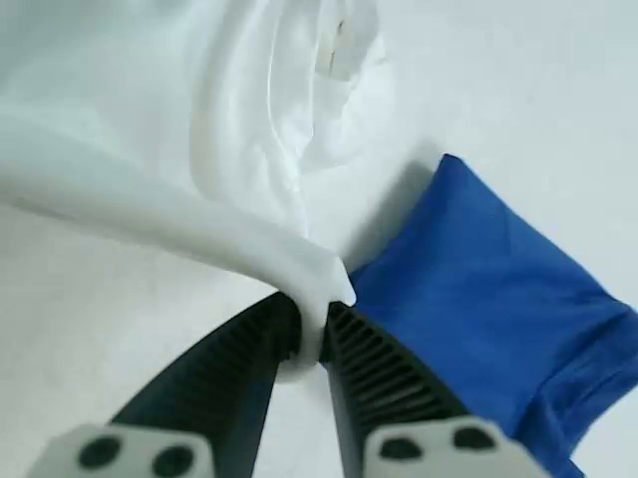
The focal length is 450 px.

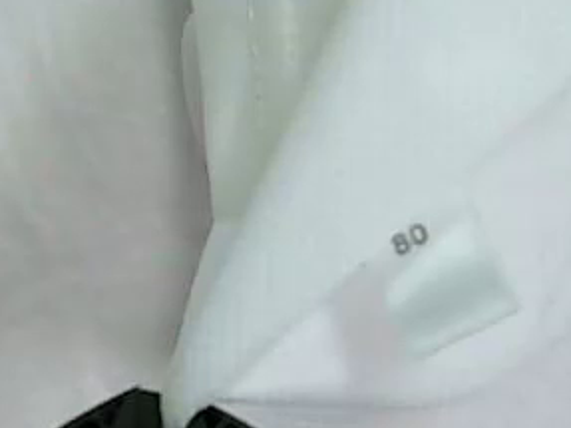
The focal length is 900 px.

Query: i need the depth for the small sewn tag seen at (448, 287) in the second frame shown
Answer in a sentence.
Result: The depth of the small sewn tag seen at (448, 287) in the second frame shown is 16.5 centimeters.
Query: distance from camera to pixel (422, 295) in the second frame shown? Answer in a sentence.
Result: The depth of pixel (422, 295) in the second frame shown is 16.5 centimeters.
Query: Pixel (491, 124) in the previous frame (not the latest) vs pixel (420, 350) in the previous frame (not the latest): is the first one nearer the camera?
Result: No
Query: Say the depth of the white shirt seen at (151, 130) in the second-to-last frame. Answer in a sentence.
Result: The camera's distance to the white shirt seen at (151, 130) in the second-to-last frame comes out to 18.9 centimeters.
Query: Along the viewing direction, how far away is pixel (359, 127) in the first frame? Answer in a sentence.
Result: The scene depth at pixel (359, 127) in the first frame is 23.5 centimeters.
